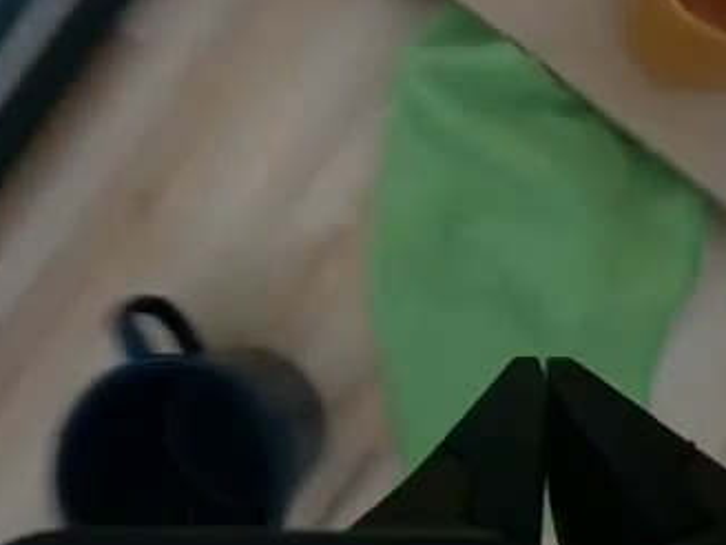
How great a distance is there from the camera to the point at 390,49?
1.265ft

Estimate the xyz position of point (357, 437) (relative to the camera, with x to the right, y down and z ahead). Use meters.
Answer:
(-0.002, 0.089, 0.393)

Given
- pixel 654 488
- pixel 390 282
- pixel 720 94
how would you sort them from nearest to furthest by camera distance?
pixel 654 488 → pixel 720 94 → pixel 390 282

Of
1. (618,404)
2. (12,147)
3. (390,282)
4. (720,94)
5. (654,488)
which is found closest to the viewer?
(654,488)

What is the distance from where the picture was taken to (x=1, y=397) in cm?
42.9

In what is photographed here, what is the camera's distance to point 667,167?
0.33 m

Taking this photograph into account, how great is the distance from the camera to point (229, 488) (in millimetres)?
391

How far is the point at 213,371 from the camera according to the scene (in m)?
0.32

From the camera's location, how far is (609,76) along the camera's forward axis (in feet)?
1.05

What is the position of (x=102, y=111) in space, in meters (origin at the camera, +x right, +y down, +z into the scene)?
(-0.137, -0.087, 0.415)

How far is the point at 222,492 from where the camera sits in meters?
0.39

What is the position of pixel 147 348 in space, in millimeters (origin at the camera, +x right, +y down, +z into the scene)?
(-95, 34, 341)

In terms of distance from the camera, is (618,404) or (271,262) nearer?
(618,404)

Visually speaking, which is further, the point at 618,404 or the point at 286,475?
the point at 286,475

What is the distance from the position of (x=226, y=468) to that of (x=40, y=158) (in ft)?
0.64

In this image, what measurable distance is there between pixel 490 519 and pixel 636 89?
0.30 meters

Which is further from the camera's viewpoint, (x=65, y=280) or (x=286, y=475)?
(x=65, y=280)

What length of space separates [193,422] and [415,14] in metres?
0.24

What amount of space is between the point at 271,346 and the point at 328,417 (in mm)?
49

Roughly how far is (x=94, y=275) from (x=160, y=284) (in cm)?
3.7

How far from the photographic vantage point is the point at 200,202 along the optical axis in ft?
1.33

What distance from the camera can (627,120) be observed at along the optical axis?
0.32 meters

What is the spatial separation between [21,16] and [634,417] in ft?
1.38
